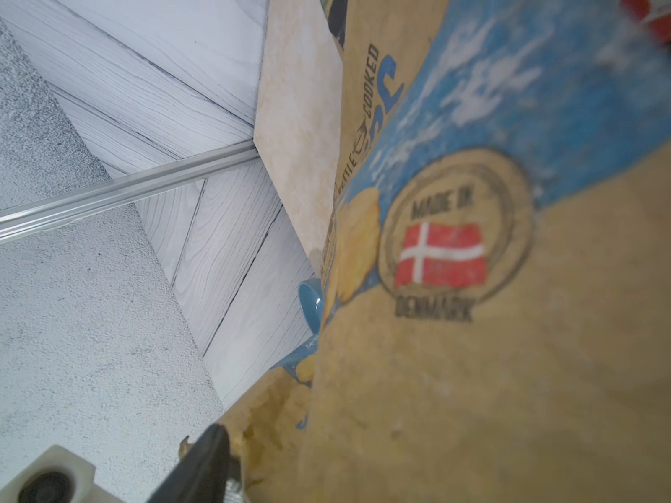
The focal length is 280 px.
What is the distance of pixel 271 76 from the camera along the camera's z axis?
0.32 meters

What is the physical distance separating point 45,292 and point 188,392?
0.26 meters

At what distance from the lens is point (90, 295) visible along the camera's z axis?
403 mm

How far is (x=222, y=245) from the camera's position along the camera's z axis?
48.2 cm

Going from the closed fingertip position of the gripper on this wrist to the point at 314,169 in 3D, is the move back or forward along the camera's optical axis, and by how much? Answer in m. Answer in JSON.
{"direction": "forward", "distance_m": 0.234}

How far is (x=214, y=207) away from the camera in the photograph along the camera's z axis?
48.7 cm

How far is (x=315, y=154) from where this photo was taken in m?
0.31

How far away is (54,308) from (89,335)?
0.208 ft

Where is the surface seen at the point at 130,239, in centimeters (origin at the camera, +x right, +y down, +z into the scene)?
(-34.6, -1.8, 44.0)

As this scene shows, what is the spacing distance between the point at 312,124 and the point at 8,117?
33.2 centimetres

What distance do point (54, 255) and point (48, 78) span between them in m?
0.26

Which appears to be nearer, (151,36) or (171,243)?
(151,36)

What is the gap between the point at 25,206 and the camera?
14.53 inches

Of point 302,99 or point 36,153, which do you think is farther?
point 36,153

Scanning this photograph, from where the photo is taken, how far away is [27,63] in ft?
0.83

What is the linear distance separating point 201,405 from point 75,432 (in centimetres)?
17.6

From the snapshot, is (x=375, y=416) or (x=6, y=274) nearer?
(x=375, y=416)

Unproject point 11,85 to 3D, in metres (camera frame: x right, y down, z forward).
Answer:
(-0.326, -0.157, 0.259)

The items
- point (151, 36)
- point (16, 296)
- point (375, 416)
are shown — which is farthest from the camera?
point (16, 296)

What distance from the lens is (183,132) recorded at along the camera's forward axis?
16.35 inches

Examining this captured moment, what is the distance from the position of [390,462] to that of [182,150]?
0.50m

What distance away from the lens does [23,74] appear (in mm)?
257

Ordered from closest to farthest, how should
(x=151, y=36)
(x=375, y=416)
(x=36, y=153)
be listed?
(x=375, y=416) → (x=151, y=36) → (x=36, y=153)

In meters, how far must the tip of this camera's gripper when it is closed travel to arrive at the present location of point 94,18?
0.38

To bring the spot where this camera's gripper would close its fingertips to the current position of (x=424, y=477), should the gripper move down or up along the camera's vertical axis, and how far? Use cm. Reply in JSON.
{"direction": "up", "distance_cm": 2.0}

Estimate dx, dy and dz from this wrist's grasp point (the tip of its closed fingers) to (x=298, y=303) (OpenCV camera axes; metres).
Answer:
(-0.060, 0.034, 0.413)

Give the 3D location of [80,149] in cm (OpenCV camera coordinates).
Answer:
(-34.6, -12.9, 35.3)
